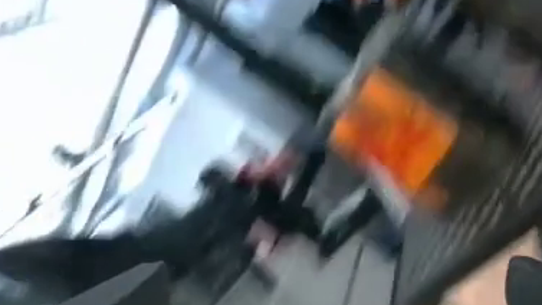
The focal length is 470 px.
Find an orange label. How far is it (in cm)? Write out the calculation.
Location: (393, 130)
Endpoints: (351, 102), (438, 162)
Span in the image = sqrt((438 - 351)^2 + (162 - 102)^2) = 106 px
Actual span ≈ 5.2 cm
Distance from the camera = focal length * actual span / span in the image = 470 * 5.2 / 106 = 23.1 cm
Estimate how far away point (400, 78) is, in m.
0.22
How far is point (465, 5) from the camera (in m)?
0.19
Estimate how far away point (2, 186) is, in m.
3.25
